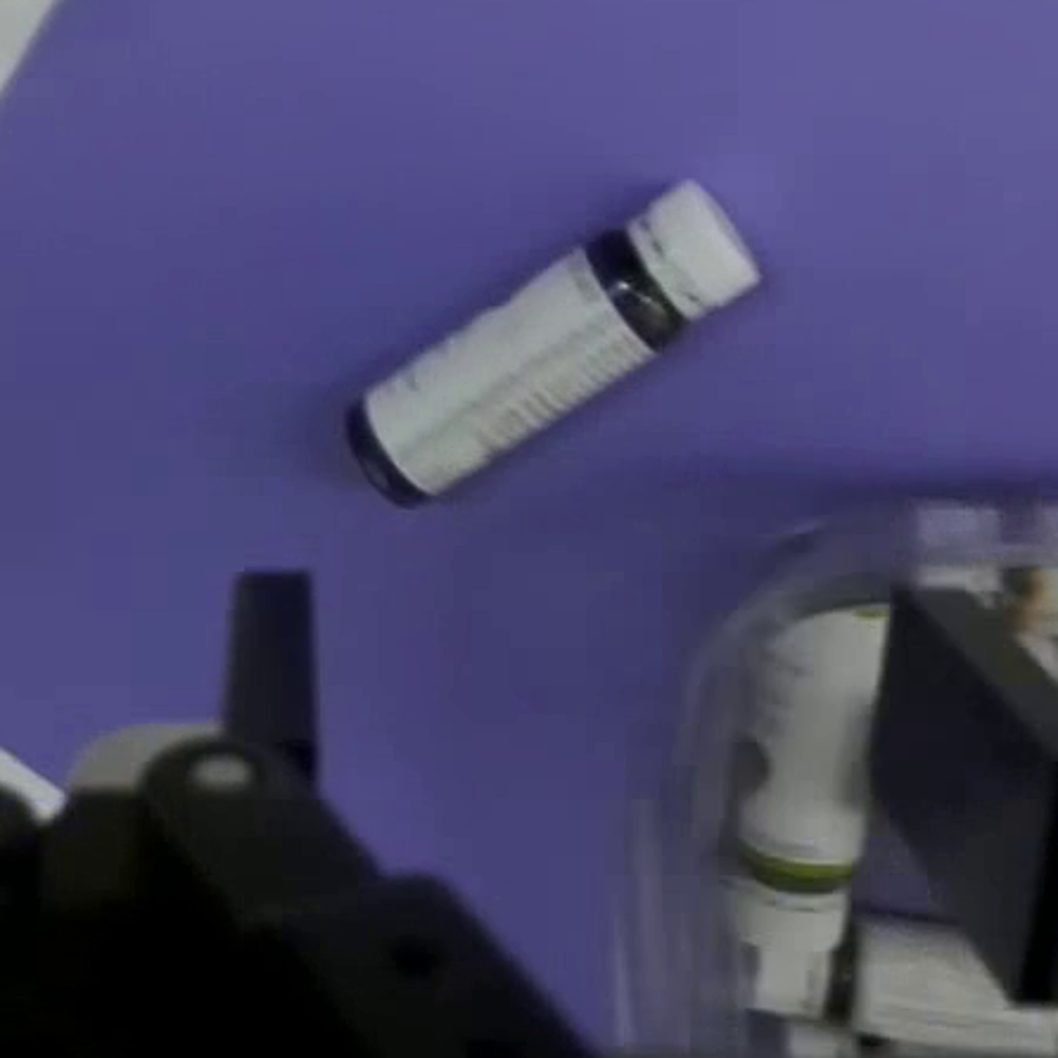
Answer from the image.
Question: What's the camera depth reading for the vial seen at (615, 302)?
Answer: about 30.8 centimeters

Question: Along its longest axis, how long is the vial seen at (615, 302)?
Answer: about 8.0 centimeters

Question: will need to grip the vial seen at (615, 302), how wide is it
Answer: about 2.3 centimeters

